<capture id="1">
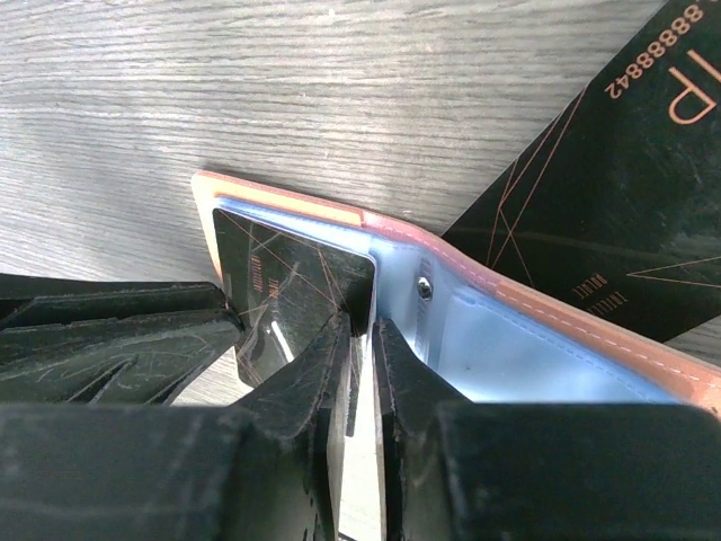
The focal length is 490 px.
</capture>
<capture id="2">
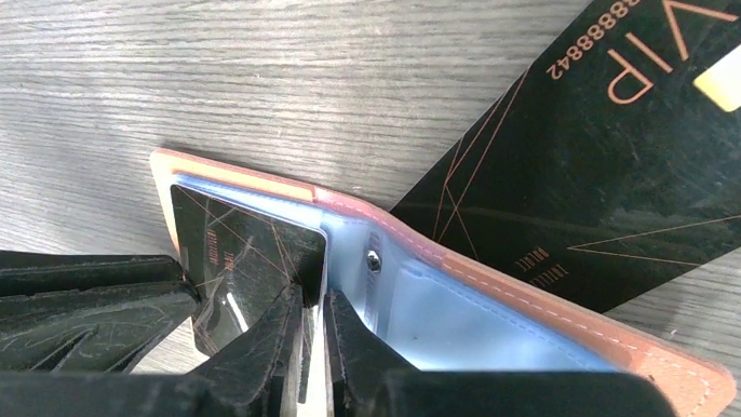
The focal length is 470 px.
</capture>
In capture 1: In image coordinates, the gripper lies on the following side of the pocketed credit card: left.
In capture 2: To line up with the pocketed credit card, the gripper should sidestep right.
